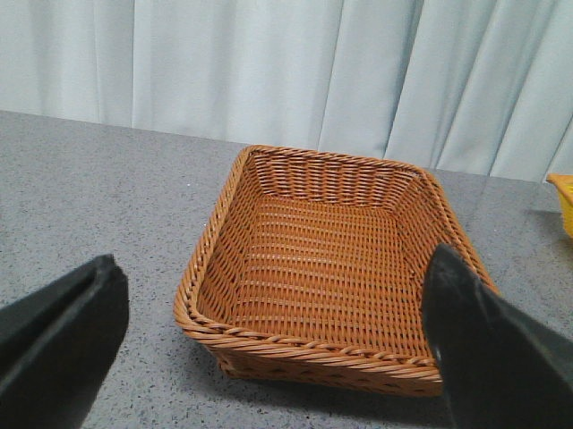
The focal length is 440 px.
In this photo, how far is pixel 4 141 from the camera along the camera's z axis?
2.067 ft

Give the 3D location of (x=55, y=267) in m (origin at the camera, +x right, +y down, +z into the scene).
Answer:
(-0.213, 0.067, 0.406)

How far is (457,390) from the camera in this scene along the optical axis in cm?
8.8

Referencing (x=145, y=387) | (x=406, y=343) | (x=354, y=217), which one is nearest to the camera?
(x=145, y=387)

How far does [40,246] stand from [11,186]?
0.465ft

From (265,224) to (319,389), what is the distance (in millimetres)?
213

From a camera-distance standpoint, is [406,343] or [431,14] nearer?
[406,343]

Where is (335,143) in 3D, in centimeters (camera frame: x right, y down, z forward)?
(8.1, -8.7, 74.3)

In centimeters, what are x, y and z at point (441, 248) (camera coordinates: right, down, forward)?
(3.5, 1.2, 10.0)

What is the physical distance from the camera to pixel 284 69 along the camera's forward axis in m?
0.690

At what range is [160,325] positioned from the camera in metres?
0.359

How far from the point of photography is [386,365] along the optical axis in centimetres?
26.8

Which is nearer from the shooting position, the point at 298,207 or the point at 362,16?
the point at 298,207

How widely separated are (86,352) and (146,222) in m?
0.428

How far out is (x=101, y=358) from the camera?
8.8 centimetres

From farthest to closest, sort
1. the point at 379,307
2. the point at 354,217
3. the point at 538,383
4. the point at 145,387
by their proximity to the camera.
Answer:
the point at 354,217 > the point at 379,307 > the point at 145,387 > the point at 538,383

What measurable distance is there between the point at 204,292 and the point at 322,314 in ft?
0.363

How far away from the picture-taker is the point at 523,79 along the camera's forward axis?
2.293 ft

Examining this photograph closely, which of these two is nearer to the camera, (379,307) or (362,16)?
(379,307)

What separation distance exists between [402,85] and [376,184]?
0.216 m

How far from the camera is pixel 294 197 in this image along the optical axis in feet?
1.861

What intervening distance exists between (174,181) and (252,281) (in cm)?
24.0

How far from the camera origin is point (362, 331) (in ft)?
1.202
